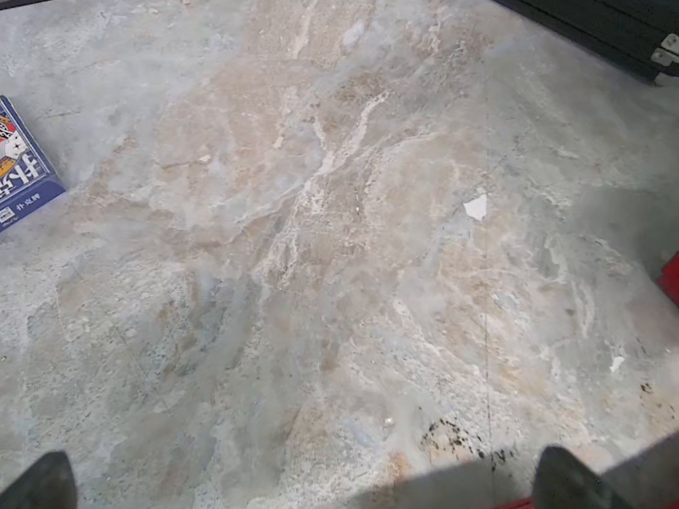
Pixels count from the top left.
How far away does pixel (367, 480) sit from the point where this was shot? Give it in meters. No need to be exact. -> 0.25m
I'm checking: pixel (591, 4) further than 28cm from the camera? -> yes
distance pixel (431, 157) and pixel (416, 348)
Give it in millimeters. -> 131mm
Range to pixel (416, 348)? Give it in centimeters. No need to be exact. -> 28cm
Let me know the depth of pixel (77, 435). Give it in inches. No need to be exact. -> 10in
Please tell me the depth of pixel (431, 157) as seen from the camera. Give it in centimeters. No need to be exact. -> 34cm
